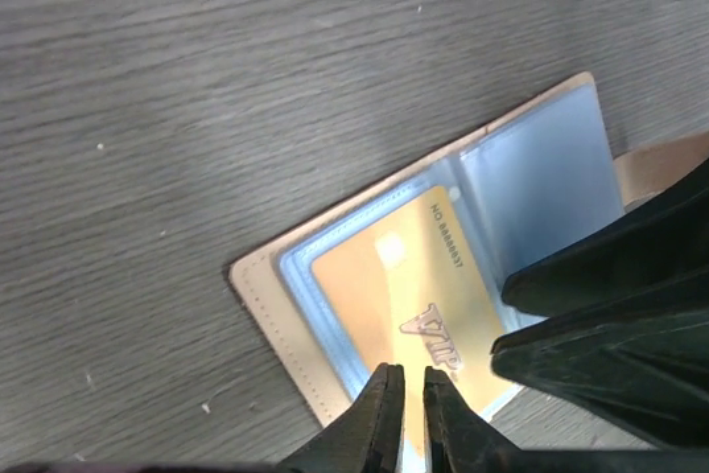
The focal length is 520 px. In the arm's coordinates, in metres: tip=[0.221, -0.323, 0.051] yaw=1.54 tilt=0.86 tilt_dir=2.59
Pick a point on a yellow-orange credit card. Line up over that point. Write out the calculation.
Yellow-orange credit card: at (404, 293)
Going straight down, the gripper lands at: (365, 356)
Gap right in the image ≈ 0.015 m
Gap up in the image ≈ 0.020 m
Image right, in the arm's axes = (cos(yaw), sin(yaw)) = (cos(1.54), sin(1.54)) = (0.031, 1.000)
Image up, in the arm's axes = (-sin(yaw), cos(yaw)) = (-1.000, 0.031)
Move = gap right · image right + gap up · image up = 0.015 · (0.031, 1.000) + 0.020 · (-1.000, 0.031) = (-0.020, 0.016) m
Goal = tip + move = (0.221, -0.323) + (-0.020, 0.016) = (0.201, -0.307) m
Distance to move = √((-0.020)² + 0.016²) = 0.026 m
Lined up before the move (within 0.02 m)? 0.026 ≥ 0.02, so no
